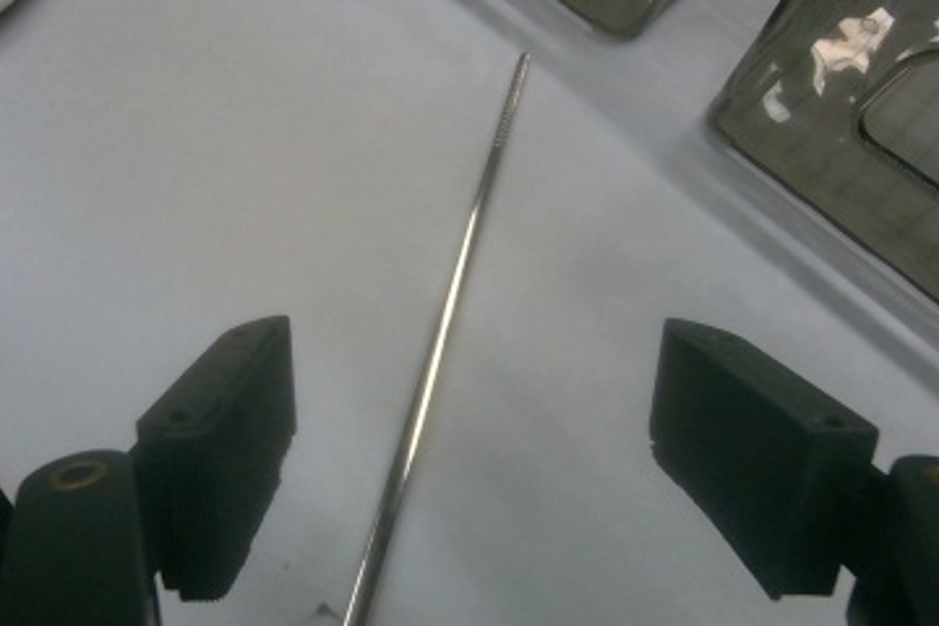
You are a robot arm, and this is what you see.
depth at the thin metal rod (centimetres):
15.5
